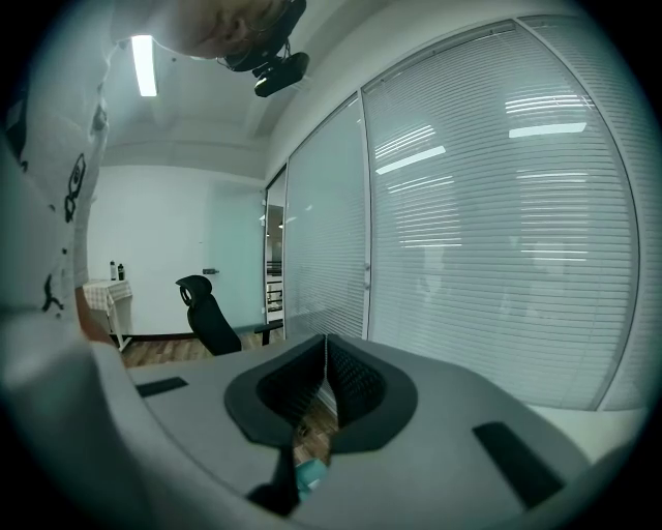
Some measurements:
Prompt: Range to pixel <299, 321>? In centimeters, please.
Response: 132.6 cm.

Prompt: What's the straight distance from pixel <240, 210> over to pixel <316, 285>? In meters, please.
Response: Just about 1.794 m.

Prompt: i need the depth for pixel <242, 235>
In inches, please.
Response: About 82.1 in from the camera.

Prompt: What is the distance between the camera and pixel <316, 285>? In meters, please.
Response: I'd say 1.116 m.

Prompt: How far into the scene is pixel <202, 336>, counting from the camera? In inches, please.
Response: 23.9 in from the camera.

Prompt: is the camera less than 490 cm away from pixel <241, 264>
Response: yes

